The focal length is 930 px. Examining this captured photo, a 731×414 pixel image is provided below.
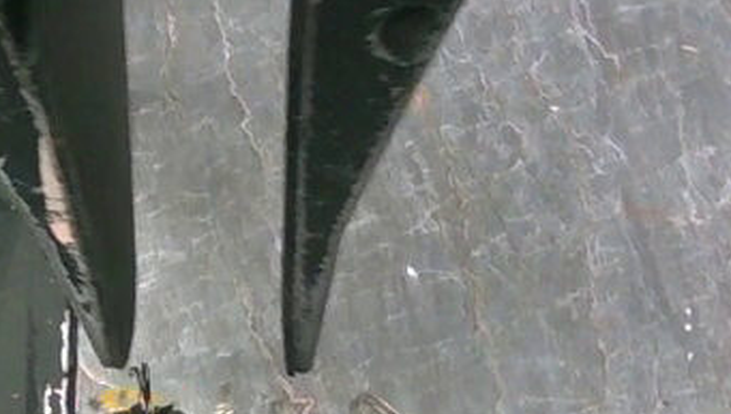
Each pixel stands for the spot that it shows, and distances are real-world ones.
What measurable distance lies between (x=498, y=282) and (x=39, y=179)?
1.166 feet

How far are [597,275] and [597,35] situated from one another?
118mm

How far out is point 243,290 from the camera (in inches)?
17.51

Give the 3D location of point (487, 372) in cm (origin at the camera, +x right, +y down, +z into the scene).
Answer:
(5.6, 7.9, 45.5)

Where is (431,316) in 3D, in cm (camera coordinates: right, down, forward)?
(3.0, 5.3, 45.7)

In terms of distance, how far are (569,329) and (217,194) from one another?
179 mm

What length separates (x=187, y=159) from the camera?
45.4cm

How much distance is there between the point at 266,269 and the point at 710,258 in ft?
0.69

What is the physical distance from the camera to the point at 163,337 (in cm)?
43.4

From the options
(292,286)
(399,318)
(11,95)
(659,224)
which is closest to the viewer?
(11,95)

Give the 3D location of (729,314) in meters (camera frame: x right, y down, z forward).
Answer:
(0.167, 0.053, 0.479)

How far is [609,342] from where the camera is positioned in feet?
1.53

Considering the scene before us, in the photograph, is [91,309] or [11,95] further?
[91,309]

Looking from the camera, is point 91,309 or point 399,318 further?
point 399,318

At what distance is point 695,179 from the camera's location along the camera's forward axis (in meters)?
0.49

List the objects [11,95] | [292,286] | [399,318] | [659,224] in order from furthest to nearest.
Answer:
[659,224] > [399,318] > [292,286] > [11,95]

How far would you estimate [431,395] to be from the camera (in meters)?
0.45

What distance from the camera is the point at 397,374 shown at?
44.8 cm

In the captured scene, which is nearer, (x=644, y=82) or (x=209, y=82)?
(x=209, y=82)

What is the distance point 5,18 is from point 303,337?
0.252ft

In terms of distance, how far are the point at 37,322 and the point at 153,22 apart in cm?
16.1

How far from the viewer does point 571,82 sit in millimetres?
492

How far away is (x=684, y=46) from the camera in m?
0.51
